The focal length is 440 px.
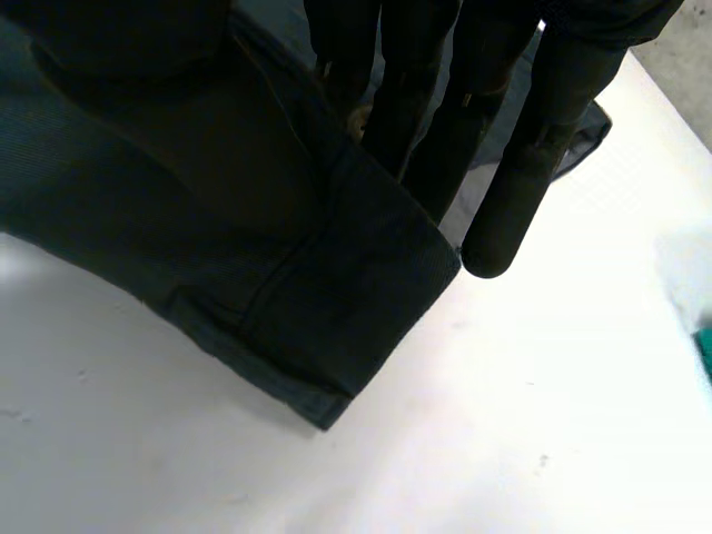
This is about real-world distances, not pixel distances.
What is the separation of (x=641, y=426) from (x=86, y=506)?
0.262 m

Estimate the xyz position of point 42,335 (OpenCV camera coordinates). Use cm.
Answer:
(-8.7, 2.0, 12.1)

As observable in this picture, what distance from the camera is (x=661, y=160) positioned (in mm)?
447

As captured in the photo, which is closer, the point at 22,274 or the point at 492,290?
the point at 22,274

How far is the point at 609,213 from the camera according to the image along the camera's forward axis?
12.95 inches

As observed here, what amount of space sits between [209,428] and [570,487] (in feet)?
0.531

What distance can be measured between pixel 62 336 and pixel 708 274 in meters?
0.467

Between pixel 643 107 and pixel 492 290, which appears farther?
pixel 643 107

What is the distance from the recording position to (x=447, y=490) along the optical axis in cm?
16.3

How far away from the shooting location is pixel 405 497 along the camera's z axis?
15.4cm

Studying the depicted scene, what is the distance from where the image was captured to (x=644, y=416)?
9.59 inches

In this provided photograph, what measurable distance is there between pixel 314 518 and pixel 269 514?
1.5 cm

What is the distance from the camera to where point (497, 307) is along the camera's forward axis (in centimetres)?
22.0

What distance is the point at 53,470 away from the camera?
11.1 centimetres

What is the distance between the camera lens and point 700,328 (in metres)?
0.323

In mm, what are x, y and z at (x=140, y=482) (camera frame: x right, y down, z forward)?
(-58, 60, 119)

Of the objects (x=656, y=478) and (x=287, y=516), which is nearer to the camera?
(x=287, y=516)

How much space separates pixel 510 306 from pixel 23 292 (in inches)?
7.97

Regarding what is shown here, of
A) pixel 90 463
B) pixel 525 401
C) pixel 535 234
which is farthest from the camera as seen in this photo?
pixel 535 234

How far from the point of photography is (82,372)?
0.123m

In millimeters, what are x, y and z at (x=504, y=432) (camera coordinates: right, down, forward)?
(66, 73, 189)

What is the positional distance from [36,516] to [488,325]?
181 mm

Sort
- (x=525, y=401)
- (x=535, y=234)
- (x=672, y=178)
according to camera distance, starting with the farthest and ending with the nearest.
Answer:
(x=672, y=178) → (x=535, y=234) → (x=525, y=401)
